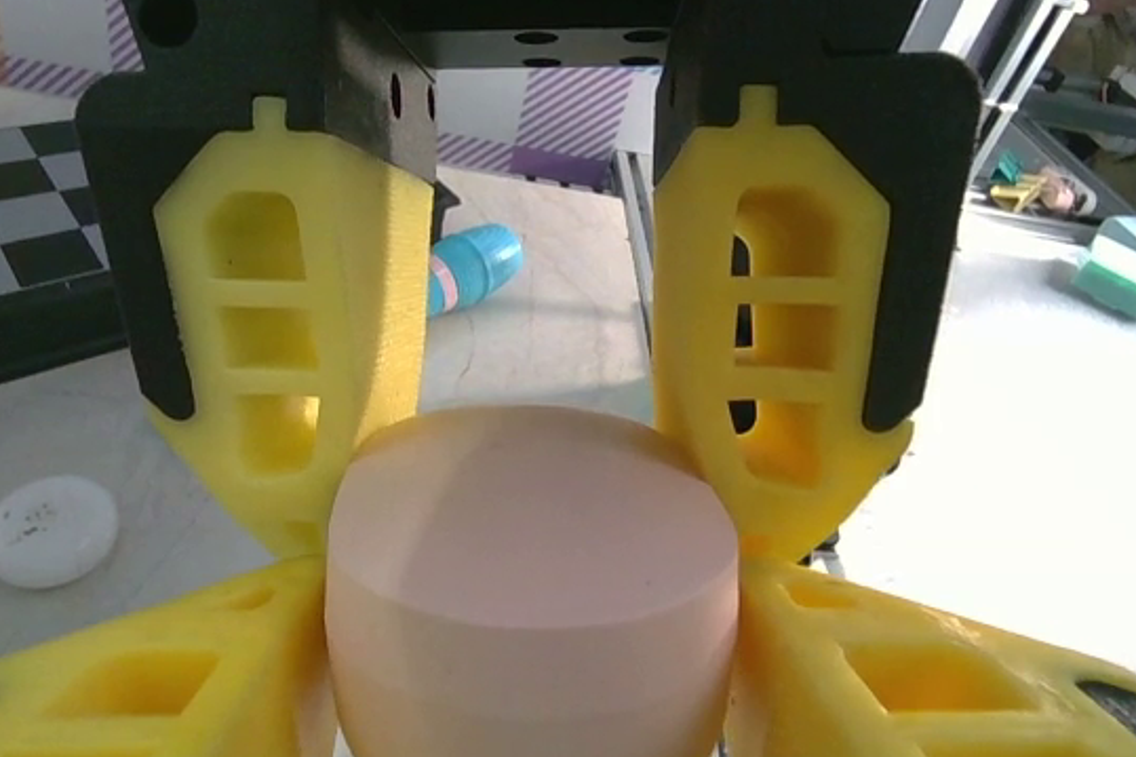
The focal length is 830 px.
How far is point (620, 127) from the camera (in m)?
0.737
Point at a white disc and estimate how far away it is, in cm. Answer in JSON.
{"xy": [49, 530], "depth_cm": 33.0}
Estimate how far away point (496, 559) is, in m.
0.071
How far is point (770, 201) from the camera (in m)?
0.085
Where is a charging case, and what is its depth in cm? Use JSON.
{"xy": [532, 604], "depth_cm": 6.6}
